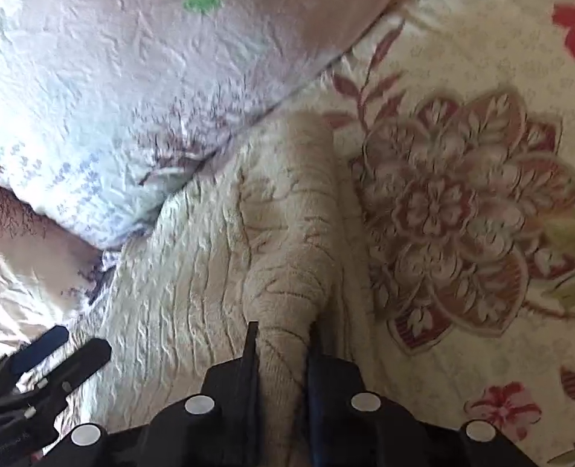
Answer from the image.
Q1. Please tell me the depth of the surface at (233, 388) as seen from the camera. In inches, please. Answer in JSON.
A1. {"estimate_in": 3.7}

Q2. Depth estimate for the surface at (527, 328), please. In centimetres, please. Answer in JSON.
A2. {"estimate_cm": 11.5}

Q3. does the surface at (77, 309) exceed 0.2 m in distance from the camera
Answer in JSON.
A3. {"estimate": true}

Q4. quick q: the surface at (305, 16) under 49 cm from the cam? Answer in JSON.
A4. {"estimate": true}

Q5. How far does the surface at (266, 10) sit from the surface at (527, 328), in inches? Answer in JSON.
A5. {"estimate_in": 8.2}

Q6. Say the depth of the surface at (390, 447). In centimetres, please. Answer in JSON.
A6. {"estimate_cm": 6.8}

